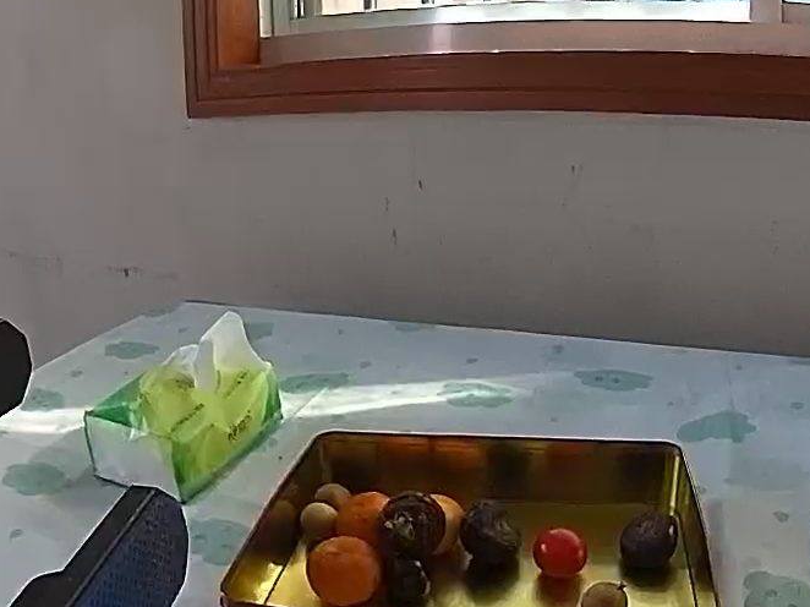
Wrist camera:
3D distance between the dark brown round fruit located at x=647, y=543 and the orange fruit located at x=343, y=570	0.171 m.
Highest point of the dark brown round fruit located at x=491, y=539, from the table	0.032 m.
